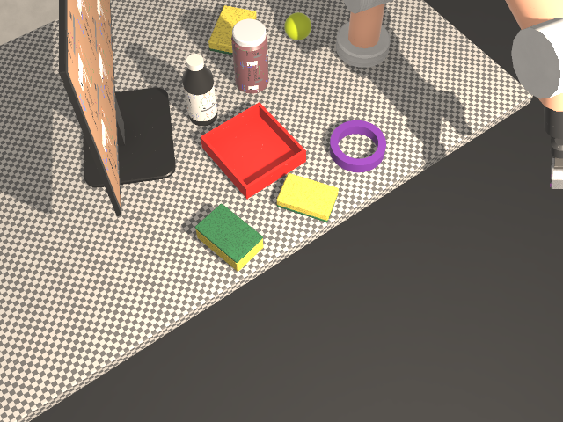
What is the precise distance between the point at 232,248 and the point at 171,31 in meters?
0.569

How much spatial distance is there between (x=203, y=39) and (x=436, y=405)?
1.195 m

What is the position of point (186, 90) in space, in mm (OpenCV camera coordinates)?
(-175, -222, 1296)

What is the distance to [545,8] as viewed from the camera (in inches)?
31.60

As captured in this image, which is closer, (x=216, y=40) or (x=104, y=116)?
(x=104, y=116)

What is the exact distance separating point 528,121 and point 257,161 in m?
1.500

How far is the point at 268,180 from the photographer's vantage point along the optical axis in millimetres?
1289

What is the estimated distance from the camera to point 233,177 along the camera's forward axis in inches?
50.45

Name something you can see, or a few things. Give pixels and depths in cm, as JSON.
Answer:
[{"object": "monitor", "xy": [98, 105], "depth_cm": 102.4}]

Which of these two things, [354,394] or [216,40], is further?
[354,394]

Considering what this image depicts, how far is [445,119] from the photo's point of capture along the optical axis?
4.531 ft

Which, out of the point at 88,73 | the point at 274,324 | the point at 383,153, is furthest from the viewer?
the point at 274,324

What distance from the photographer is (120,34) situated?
4.924ft

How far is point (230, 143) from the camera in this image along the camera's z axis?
134.8cm

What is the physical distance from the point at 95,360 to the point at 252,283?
3.477 ft

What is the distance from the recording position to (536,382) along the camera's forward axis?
200.6cm

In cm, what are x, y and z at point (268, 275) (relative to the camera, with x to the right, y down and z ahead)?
(-4.0, 20.1, 218.2)

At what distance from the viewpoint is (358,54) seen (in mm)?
1423
